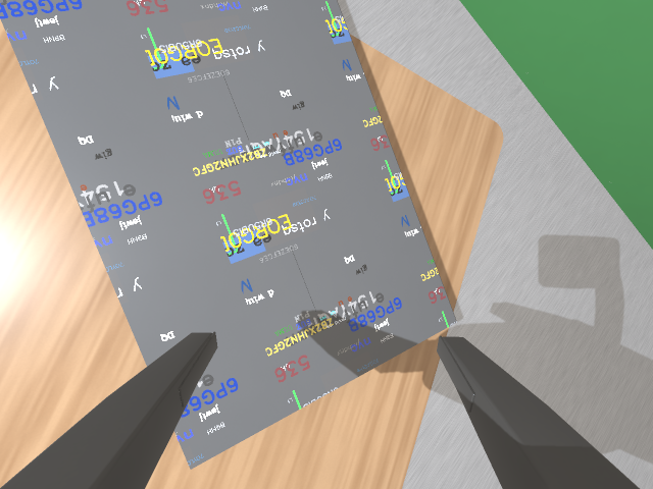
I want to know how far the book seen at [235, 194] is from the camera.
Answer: 142 mm
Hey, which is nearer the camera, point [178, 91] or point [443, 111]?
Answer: point [178, 91]
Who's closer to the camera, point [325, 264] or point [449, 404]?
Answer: point [325, 264]
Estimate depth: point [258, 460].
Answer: 148 mm
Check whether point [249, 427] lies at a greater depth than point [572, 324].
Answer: no
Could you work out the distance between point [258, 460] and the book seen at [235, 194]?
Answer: 140 mm
